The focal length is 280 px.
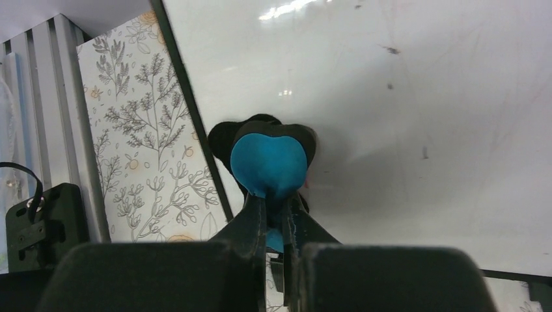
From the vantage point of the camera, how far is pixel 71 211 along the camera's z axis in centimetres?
24.0

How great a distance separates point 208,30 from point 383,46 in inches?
2.76

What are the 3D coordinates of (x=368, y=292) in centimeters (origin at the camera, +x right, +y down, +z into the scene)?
(1.0, 1.5, 3.1)

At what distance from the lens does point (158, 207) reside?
238 millimetres

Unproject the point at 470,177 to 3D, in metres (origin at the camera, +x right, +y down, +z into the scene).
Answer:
(0.088, 0.008, 0.128)

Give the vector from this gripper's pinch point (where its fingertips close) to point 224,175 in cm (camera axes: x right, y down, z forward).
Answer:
(-3.0, -0.8, 1.0)

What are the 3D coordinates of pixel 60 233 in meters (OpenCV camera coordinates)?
(-0.184, 0.063, 0.236)

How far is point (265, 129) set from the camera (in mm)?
118

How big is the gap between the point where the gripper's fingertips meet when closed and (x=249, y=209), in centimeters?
4.3

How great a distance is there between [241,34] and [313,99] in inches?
1.58

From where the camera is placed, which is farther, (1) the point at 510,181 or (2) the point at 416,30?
(1) the point at 510,181

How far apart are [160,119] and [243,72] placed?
0.167 meters

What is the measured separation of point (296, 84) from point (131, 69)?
9.21 inches

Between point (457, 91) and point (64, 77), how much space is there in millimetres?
359

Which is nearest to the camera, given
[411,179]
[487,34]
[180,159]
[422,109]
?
[487,34]

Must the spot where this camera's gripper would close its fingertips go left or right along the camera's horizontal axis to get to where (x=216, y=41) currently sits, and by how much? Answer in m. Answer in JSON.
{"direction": "left", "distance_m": 0.025}

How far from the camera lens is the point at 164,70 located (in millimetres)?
276

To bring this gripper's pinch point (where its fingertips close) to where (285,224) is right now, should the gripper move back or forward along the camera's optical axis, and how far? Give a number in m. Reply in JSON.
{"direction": "back", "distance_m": 0.055}

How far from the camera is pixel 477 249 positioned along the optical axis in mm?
153

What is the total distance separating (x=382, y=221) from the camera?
15.6cm

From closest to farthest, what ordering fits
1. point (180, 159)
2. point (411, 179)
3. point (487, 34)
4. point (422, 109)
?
point (487, 34) → point (422, 109) → point (411, 179) → point (180, 159)

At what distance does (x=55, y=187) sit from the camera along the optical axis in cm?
25.1

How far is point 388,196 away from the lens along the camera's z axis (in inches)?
5.70

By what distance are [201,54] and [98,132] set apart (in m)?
0.205

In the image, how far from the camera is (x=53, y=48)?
0.315m

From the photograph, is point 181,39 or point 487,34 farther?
point 181,39
